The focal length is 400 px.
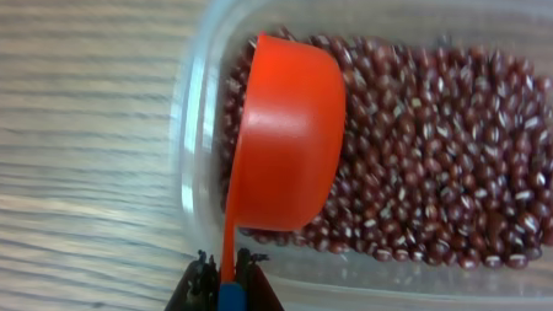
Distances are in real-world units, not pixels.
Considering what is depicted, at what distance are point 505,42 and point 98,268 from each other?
0.689ft

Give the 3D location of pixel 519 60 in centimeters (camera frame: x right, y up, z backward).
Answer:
(9.9, 3.9, -17.1)

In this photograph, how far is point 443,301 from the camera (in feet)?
0.64

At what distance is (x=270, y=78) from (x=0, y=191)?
0.15 m

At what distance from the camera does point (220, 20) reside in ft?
0.39

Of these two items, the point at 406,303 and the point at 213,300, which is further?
the point at 406,303

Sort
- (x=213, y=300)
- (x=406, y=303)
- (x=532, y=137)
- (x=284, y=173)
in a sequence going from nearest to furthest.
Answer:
(x=213, y=300)
(x=284, y=173)
(x=532, y=137)
(x=406, y=303)

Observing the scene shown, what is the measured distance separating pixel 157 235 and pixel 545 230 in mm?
160

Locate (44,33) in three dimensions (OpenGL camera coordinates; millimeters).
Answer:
(-112, 59, -179)

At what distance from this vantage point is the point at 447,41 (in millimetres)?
171

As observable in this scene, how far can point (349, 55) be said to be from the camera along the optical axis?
0.17 m

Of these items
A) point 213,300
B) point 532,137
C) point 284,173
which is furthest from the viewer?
point 532,137

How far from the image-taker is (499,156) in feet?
0.56

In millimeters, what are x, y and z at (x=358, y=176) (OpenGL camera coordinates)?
(34, -9, -174)

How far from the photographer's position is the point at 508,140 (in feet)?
0.56

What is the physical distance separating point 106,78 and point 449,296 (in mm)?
190

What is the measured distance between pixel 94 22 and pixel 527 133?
19.7 cm

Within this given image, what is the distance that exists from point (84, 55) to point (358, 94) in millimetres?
129

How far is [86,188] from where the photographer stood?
0.18m

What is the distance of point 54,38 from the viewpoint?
0.18 meters

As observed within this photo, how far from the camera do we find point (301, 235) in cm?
16.9

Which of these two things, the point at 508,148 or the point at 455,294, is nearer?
the point at 508,148
